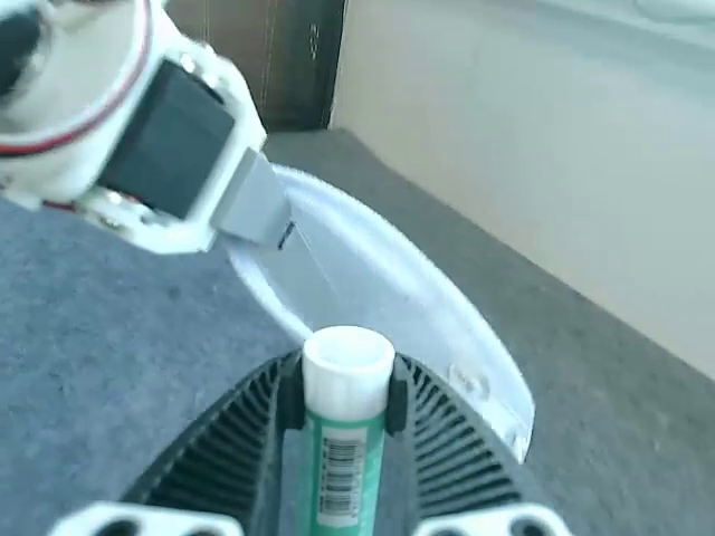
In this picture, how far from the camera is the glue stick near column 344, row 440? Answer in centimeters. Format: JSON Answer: {"value_cm": 11.6}
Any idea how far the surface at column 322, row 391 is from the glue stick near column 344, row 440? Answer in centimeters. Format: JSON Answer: {"value_cm": 1.3}
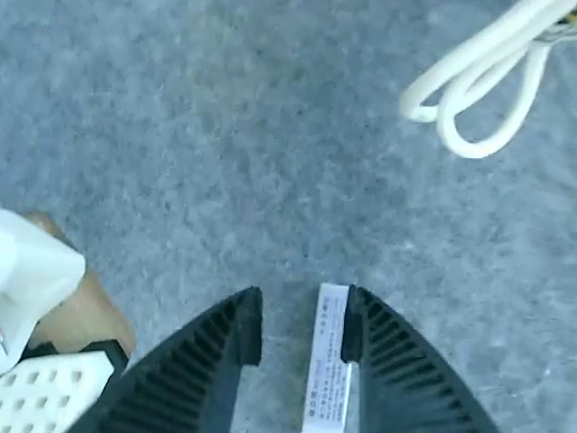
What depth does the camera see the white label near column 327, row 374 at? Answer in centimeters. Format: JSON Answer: {"value_cm": 17.7}
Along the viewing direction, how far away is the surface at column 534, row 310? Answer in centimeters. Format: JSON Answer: {"value_cm": 18.8}
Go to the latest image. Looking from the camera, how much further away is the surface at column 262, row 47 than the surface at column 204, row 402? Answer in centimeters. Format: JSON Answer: {"value_cm": 12.8}
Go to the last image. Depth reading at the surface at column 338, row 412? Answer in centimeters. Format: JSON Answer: {"value_cm": 17.4}
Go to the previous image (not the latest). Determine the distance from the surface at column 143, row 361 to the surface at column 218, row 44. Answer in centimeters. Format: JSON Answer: {"value_cm": 47.4}
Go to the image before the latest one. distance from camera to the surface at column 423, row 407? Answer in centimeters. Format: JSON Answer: {"value_cm": 10.6}
